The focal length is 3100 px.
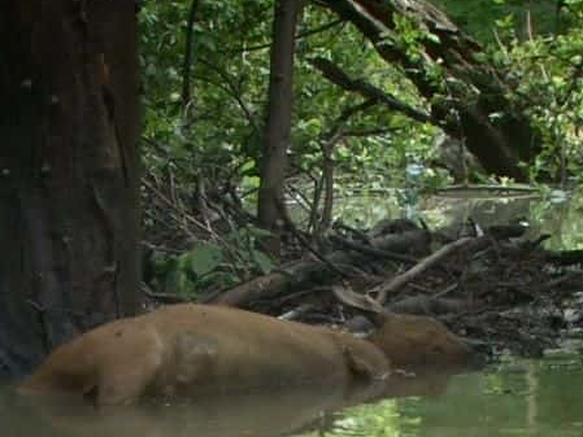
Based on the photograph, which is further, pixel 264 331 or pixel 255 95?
pixel 255 95

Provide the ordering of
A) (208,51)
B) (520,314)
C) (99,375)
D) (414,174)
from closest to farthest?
(99,375) → (520,314) → (208,51) → (414,174)

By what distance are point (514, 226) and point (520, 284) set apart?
2248mm

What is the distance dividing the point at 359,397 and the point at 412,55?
11.2 m

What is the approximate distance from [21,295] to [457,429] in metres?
2.84

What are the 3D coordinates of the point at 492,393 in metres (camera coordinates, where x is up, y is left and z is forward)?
(-0.59, -0.68, 10.45)

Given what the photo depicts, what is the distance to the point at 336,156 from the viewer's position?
21.6m

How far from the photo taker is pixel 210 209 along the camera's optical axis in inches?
633

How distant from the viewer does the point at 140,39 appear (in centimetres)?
1699

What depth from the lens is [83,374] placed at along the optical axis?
1023 centimetres

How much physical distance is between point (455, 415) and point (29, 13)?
2576 millimetres

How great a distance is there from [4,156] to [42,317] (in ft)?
2.02

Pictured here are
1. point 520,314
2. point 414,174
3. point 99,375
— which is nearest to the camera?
point 99,375

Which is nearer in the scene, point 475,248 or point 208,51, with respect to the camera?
point 475,248

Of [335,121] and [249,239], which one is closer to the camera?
[249,239]

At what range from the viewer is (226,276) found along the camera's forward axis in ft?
47.5

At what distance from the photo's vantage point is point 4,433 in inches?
360

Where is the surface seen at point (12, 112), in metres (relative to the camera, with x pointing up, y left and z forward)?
(0.39, 1.02, 11.32)

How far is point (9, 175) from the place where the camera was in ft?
37.4

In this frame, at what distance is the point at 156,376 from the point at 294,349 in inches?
40.5

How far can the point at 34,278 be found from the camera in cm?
1131

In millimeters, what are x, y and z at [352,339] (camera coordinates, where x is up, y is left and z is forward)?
(-461, -233, 11840)

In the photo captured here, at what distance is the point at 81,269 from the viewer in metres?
11.3
